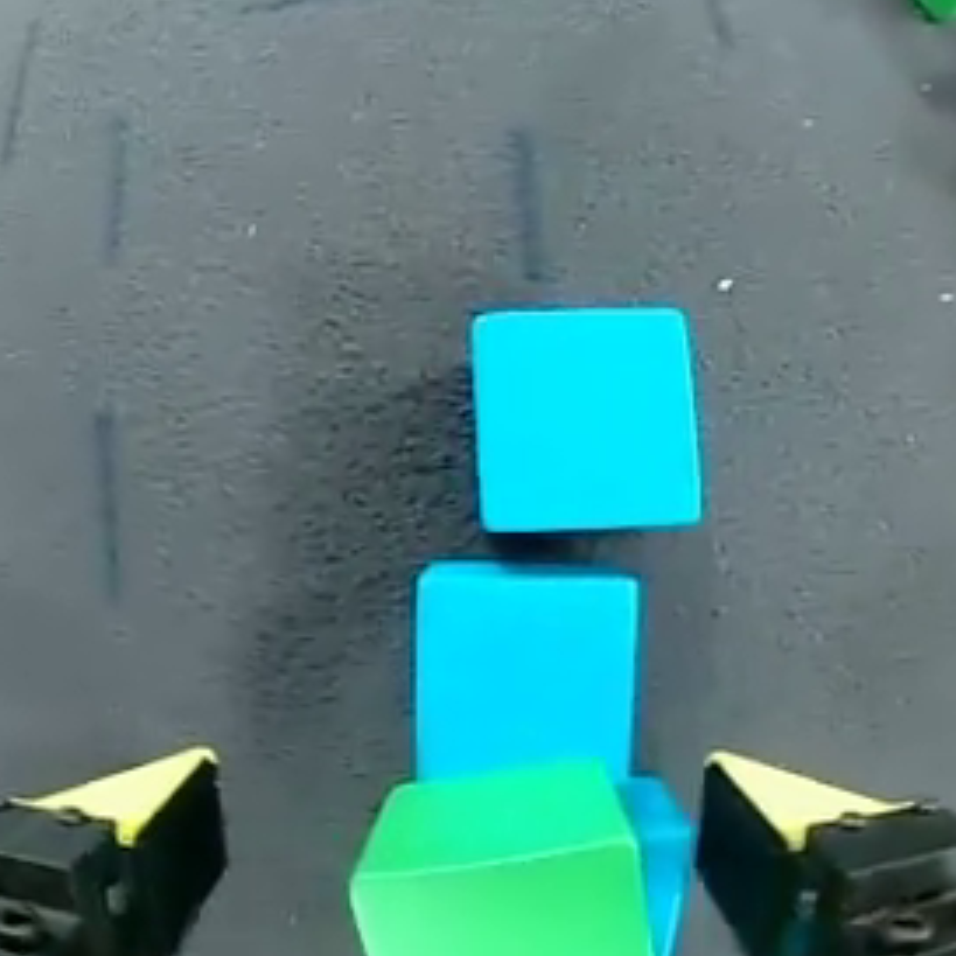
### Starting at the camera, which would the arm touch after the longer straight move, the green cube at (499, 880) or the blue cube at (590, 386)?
the blue cube

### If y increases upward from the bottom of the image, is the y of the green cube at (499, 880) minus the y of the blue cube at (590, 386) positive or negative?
negative

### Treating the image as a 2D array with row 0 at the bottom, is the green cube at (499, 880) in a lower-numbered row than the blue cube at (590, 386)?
yes

